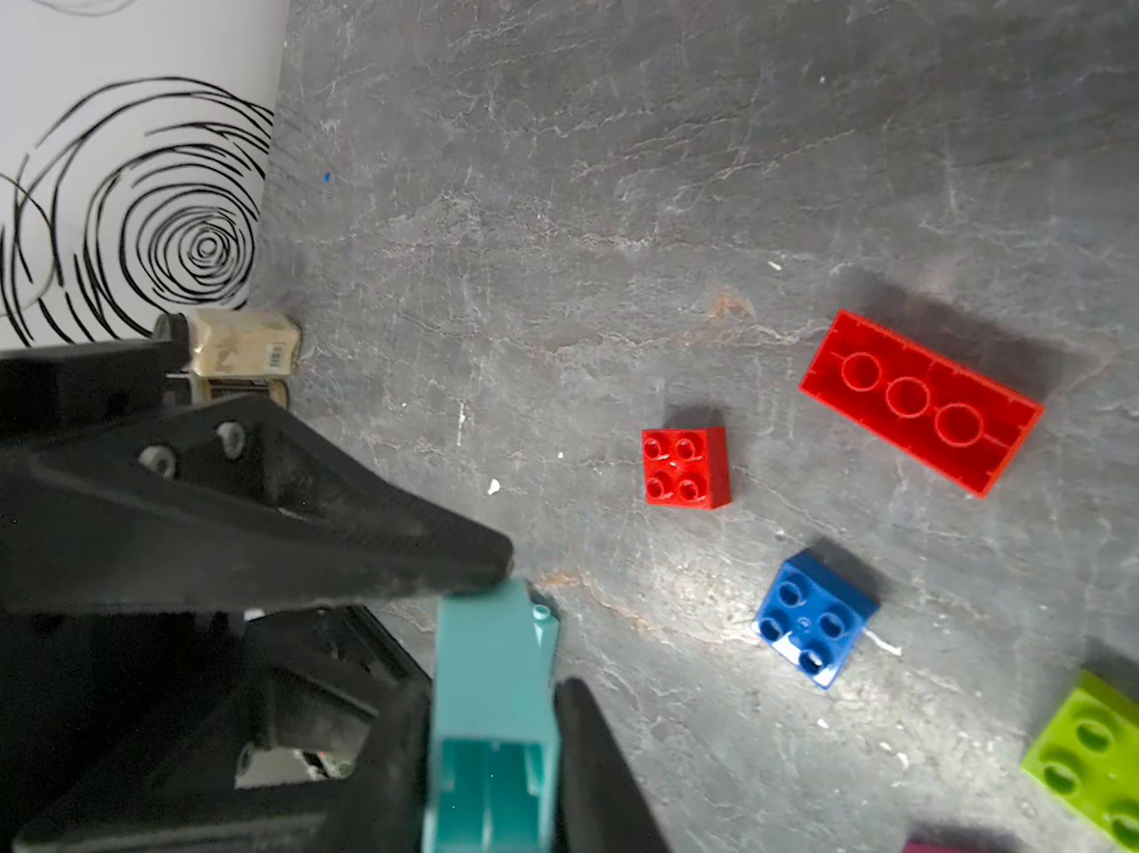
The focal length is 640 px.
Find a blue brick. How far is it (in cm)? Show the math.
Pixel: (817, 612)
Opposite edges: (782, 655), (841, 579)
Apparent size = sqrt((841 - 782)^2 + (655 - 579)^2) = 96 px
Actual size: about 3.5 cm
Depth = focal length * actual size / apparent size = 640 * 3.5 / 96 = 23.3 cm
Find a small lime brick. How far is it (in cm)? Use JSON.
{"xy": [1110, 759], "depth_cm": 18.2}
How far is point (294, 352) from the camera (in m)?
0.55
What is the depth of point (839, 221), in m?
0.25
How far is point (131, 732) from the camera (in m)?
0.13
